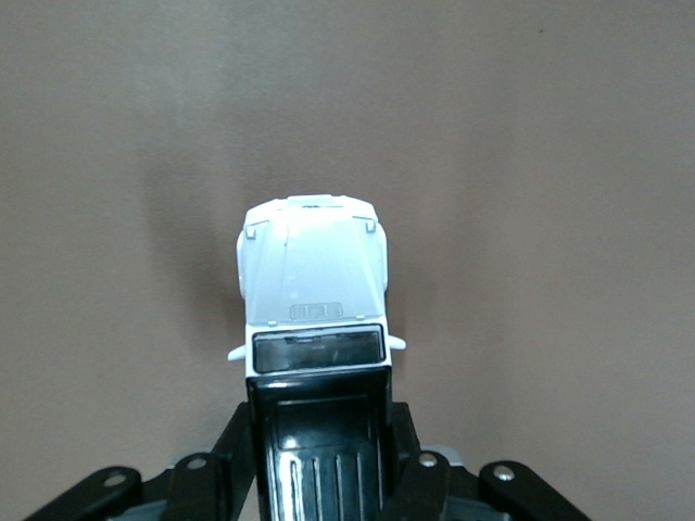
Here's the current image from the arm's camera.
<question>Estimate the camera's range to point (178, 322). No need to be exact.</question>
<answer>Around 0.17 meters</answer>
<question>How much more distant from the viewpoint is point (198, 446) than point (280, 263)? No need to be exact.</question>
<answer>Around 0.04 meters</answer>
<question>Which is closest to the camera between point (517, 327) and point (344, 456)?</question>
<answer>Point (344, 456)</answer>
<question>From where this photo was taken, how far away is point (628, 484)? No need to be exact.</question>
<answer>Around 0.20 meters</answer>
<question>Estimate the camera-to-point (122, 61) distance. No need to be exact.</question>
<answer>Around 0.15 meters</answer>
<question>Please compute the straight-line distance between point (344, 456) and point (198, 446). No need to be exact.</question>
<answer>Around 0.08 meters</answer>
